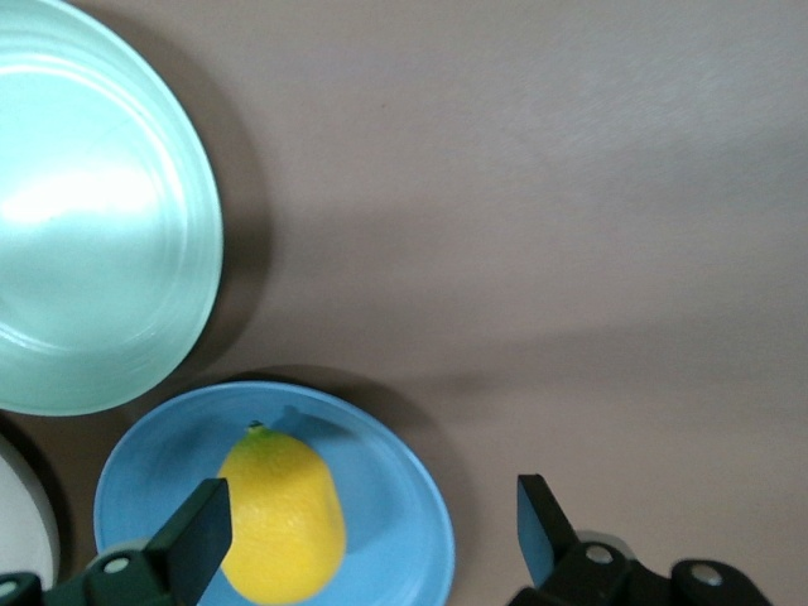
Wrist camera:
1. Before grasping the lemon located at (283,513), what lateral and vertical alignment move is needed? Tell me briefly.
46 millimeters to the left and 43 millimeters down should do it.
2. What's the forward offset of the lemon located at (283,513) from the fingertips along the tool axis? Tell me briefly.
Close to 57 millimeters.
